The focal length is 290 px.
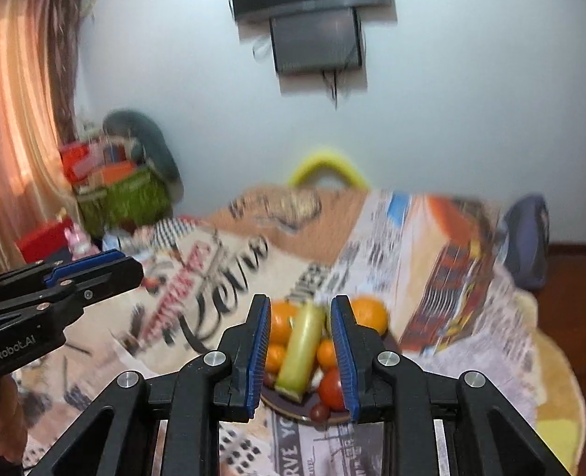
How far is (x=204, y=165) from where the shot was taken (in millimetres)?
1574

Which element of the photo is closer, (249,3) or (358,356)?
(358,356)

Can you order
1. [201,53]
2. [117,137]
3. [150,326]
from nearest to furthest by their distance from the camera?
[150,326]
[201,53]
[117,137]

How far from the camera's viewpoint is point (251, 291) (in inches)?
19.10

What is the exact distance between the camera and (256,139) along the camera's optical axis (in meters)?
1.420

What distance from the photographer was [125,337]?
1.280 feet

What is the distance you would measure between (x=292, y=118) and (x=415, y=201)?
0.913m

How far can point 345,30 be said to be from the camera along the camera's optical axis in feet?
3.193

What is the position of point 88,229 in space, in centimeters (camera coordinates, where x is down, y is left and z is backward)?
(-4.6, 124.4, -142.2)

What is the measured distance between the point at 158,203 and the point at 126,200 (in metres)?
0.255

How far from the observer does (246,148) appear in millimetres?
1458

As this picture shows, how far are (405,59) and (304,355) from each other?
1.273m

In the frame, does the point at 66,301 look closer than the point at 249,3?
Yes

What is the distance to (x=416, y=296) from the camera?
414mm

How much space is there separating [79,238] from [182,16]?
49.86 inches

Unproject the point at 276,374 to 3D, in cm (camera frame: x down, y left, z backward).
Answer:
(16.0, 2.0, -31.0)

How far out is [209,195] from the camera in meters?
1.662

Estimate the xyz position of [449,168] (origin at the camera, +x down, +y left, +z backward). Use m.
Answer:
(-0.333, -0.755, -1.217)

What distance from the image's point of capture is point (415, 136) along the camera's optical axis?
1195 mm

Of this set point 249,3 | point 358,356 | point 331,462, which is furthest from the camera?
point 249,3

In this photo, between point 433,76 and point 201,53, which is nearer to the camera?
point 433,76

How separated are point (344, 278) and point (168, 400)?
1.468ft

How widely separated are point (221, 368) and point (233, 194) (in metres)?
1.601
